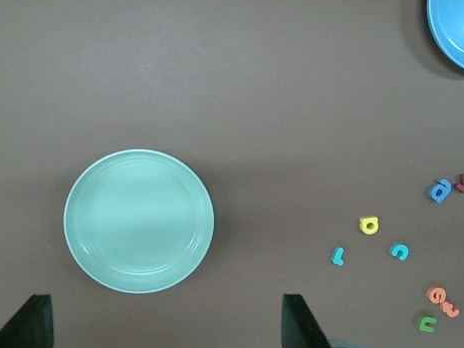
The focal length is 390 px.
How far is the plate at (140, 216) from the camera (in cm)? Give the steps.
Actual span ~ 19.7 cm
Edge pixels: (87, 169), (190, 273)
Apparent span = sqrt((190 - 87)**2 + (273 - 169)**2) = 146 px
Distance = focal length * actual span / apparent span = 390 * 19.7 / 146 = 52.6 cm
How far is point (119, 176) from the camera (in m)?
0.526
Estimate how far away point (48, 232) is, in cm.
53.4
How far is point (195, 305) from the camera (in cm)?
56.2
